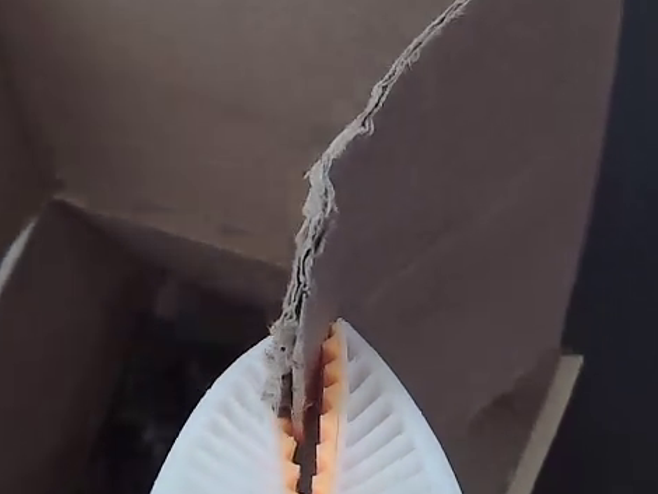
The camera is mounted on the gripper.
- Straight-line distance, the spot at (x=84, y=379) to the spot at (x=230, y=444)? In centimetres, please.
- 18.0 centimetres
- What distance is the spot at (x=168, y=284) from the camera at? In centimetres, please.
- 30.1 centimetres
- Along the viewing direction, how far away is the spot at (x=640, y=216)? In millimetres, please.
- 269 millimetres
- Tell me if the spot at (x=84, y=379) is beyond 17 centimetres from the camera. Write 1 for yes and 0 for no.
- 1
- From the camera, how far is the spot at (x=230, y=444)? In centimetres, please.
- 11.4 centimetres
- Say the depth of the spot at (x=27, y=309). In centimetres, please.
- 23.5 centimetres
